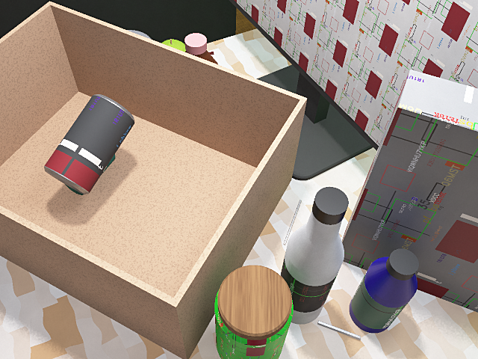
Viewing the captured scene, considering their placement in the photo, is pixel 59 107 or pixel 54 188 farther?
pixel 59 107

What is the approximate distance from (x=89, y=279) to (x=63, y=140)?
8.11 inches

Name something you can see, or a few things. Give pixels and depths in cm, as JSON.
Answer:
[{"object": "can", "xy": [90, 143], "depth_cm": 61.6}, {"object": "bottle", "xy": [385, 291], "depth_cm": 51.4}]

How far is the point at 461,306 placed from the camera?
61.8 centimetres

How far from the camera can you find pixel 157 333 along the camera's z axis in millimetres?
538

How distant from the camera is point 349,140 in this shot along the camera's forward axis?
0.764 metres

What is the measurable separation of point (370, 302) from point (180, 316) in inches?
8.60

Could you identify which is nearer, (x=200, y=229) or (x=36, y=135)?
(x=200, y=229)

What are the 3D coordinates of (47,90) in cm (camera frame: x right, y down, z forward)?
(-29.7, -13.9, 75.2)

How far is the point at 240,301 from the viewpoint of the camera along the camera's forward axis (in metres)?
0.474

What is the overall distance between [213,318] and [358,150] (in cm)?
34.3

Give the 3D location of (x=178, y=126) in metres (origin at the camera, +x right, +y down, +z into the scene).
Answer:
(-0.094, -0.082, 0.756)

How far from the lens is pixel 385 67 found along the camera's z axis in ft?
1.863

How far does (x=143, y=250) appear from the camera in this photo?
0.650 metres

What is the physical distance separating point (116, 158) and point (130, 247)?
15.9 cm

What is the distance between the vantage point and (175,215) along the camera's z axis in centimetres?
68.3

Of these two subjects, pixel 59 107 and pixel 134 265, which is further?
pixel 59 107

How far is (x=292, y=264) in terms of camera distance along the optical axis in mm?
496
